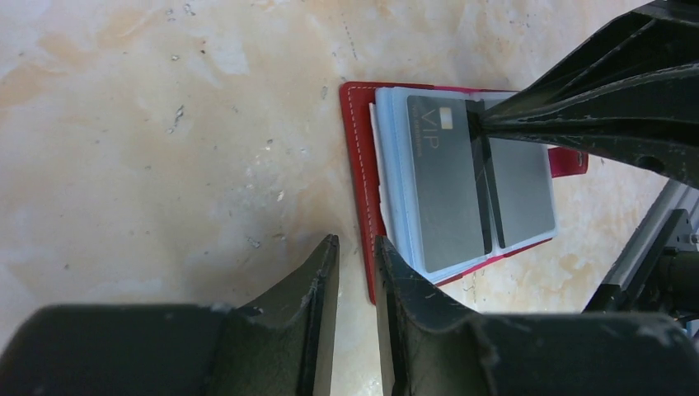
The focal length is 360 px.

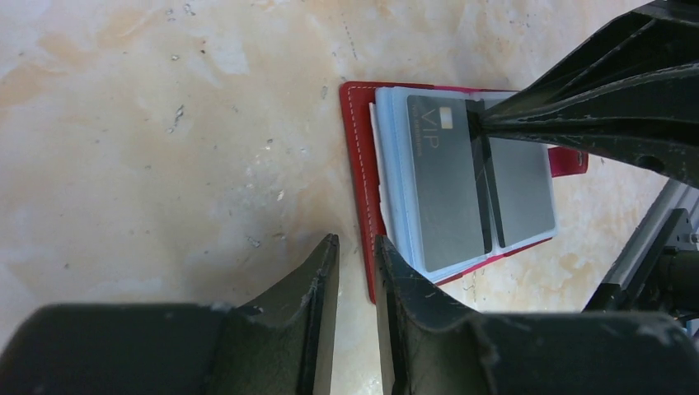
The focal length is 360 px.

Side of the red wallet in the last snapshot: right.
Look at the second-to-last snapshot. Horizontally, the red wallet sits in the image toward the right.
